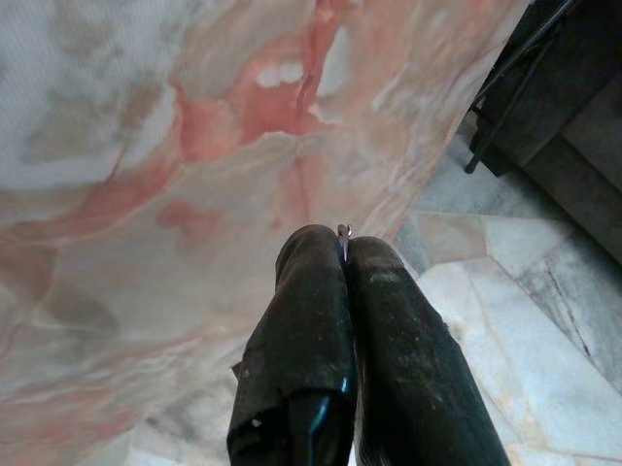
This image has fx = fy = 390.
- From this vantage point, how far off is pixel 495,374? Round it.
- 79 centimeters
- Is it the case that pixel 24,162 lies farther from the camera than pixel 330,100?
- No
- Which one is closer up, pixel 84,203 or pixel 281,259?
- Pixel 281,259
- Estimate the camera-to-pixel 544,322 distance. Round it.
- 87 centimeters
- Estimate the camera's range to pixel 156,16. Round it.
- 10 centimeters
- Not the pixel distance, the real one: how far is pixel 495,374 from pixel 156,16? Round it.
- 88 centimeters
